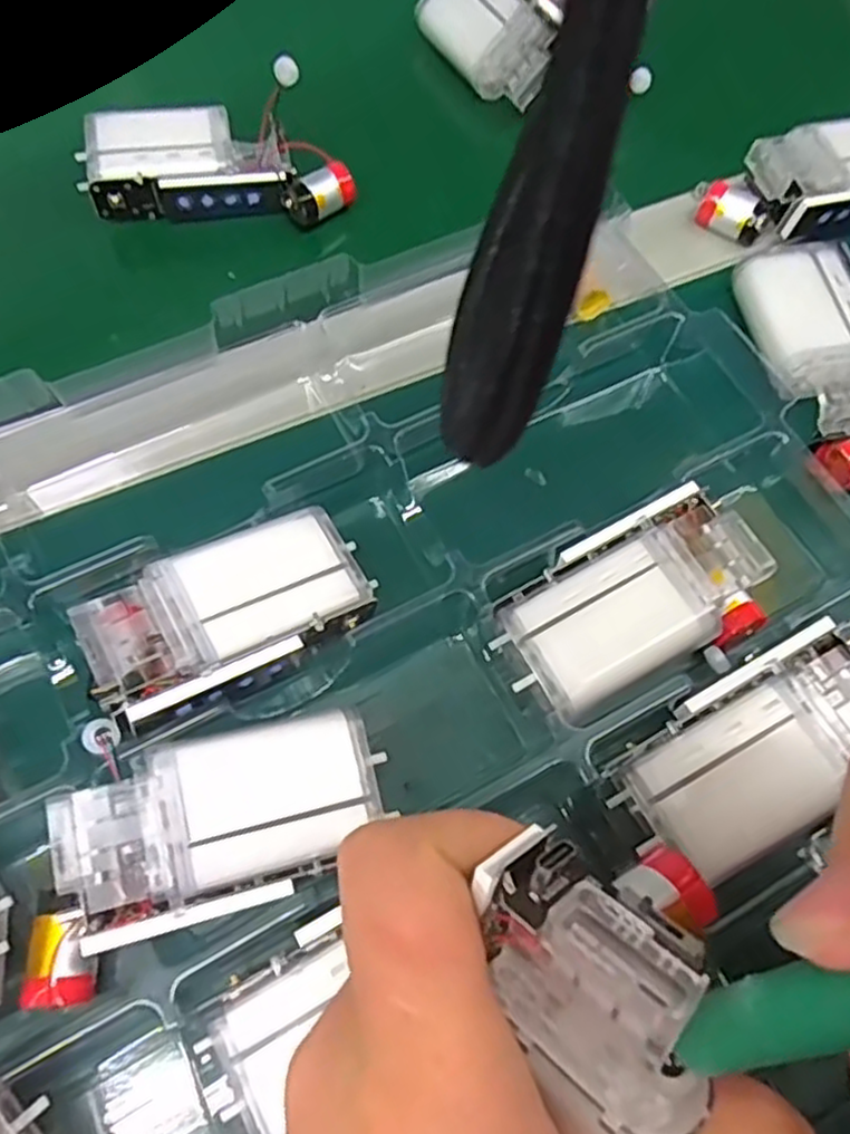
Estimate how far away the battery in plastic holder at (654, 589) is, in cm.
23.6
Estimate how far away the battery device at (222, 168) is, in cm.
31.7
